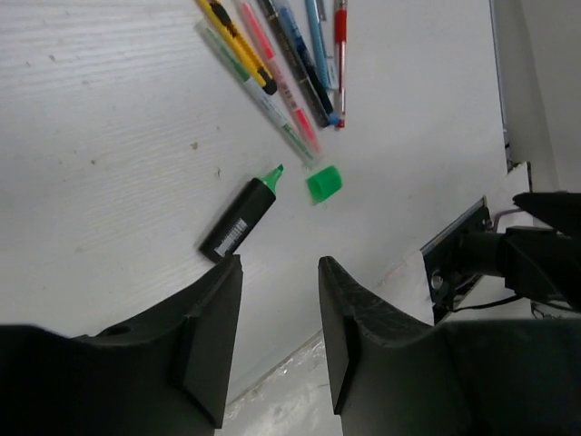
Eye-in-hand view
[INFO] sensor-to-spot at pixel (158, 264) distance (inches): 10.0
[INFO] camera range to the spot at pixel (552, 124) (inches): 25.4
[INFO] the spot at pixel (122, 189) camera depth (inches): 9.2
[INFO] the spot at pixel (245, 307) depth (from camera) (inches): 11.9
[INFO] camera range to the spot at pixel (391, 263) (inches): 17.0
